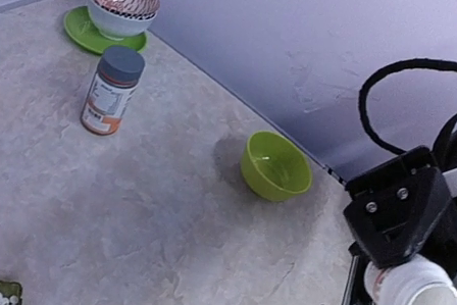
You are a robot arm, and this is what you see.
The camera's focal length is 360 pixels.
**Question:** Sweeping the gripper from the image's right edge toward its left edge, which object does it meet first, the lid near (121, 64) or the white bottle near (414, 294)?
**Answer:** the white bottle

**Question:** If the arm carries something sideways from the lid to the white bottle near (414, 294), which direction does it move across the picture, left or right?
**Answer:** right

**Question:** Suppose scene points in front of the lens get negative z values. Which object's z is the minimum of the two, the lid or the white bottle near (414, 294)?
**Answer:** the lid

